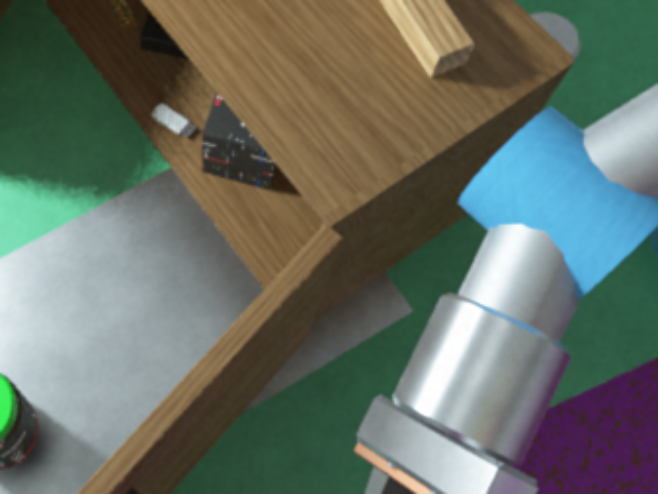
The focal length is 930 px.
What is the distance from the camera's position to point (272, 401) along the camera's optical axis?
0.791 m

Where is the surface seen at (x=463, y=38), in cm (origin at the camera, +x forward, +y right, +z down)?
(61.8, 8.6, -13.6)

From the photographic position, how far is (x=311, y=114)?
61.3 cm

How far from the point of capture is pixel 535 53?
64.9 cm

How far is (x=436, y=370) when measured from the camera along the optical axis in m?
0.495

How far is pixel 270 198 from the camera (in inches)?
33.36

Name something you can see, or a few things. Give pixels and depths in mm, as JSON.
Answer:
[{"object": "block", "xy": [422, 16], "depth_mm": 620}]

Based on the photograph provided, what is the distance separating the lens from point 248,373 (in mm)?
651

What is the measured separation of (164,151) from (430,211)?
0.256 metres

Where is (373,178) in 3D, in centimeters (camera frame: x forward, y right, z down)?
(60.1, 2.7, -4.4)

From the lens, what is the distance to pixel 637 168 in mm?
495

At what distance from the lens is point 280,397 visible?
0.793m
